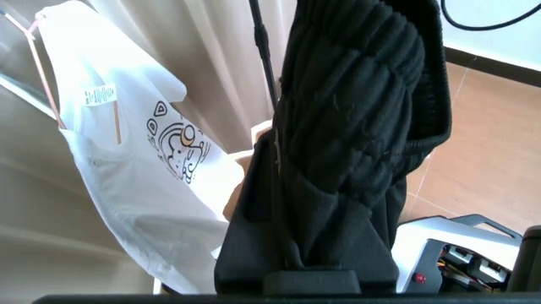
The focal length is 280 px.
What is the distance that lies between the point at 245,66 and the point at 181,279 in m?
0.877

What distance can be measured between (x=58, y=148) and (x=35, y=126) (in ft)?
0.213

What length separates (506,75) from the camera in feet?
4.605

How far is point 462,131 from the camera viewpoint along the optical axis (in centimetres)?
134.5

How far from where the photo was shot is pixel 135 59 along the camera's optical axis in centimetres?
54.6

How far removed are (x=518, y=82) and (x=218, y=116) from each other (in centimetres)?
151.3

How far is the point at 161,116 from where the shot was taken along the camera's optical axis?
562 millimetres

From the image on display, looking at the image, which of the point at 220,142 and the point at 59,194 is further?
the point at 220,142

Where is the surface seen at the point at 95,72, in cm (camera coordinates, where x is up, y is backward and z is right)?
(11.0, -37.9, -24.2)

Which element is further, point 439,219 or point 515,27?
point 515,27

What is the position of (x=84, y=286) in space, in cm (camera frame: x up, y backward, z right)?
(-37.2, -74.5, -50.7)

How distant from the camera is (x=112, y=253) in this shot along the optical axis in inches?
30.65

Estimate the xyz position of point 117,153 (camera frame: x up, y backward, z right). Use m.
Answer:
(-0.003, -0.340, -0.189)

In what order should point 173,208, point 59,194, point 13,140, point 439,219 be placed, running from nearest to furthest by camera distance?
1. point 173,208
2. point 13,140
3. point 59,194
4. point 439,219

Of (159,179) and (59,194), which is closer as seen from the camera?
(159,179)

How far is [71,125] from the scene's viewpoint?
28.9cm

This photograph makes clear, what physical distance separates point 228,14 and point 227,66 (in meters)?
0.216

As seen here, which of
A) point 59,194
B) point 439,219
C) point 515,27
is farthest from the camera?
point 515,27

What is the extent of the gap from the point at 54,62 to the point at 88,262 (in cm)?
61.8

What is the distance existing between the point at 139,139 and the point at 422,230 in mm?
933

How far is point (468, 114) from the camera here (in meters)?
1.378

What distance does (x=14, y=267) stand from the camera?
0.561m

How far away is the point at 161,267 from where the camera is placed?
34.8cm
